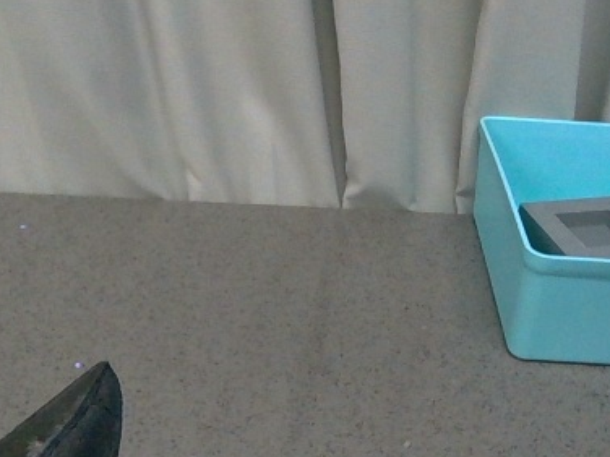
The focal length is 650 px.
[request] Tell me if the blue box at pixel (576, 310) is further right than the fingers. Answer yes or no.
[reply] Yes.
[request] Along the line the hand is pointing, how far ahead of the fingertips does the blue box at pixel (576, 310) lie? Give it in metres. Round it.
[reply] 0.30
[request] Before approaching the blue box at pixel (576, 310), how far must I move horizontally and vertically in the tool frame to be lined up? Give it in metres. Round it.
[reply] right: 0.17, down: 0.19
